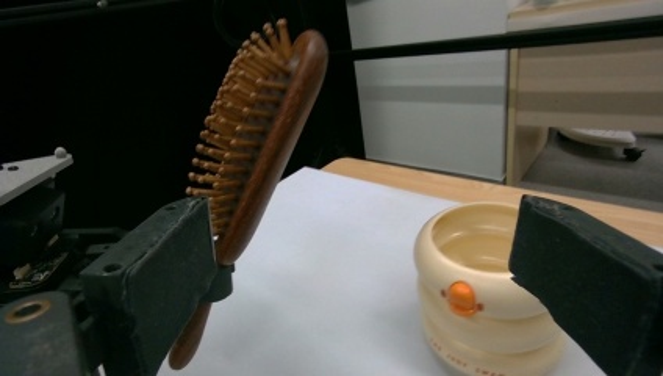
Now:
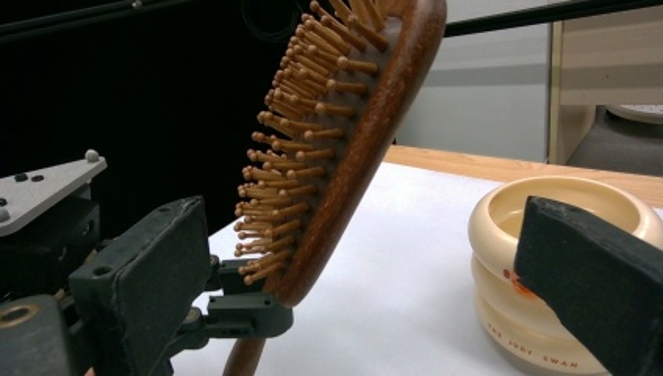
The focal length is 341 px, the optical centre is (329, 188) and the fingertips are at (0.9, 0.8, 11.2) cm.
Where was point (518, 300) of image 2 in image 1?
[455, 318]
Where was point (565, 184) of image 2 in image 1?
[501, 209]
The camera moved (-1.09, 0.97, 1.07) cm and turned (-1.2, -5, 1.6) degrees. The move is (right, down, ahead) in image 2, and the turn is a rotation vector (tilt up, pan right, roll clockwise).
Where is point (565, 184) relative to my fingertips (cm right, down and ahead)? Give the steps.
Same point in image 1: (501, 209)
Lens distortion: small
With the camera's turn undone = (501, 209) rotated by (1.2, 5, -1.6) degrees = (540, 197)
Parallax in x = 540 − 565 = -25 px
Pixels from centre = 540 − 329 = 211 px
Depth = (focal length × move right − pixels from centre × move ahead) / parallax = (341 × (-1.09) − 211 × 1.07) / (-25) = (-371.69 − 225.77) / (-25) = -597.46 / (-25) = 23.9 cm
Right of the camera ≈ 16.7 cm
Down from the camera ≈ -0.3 cm
From the fingertips = (right, down, depth) − fingertips = (16.7, -0.3, 23.9) − (0.9, 0.8, 11.2) = (15.8, -1.1, 12.7) cm
Between the fingers? no
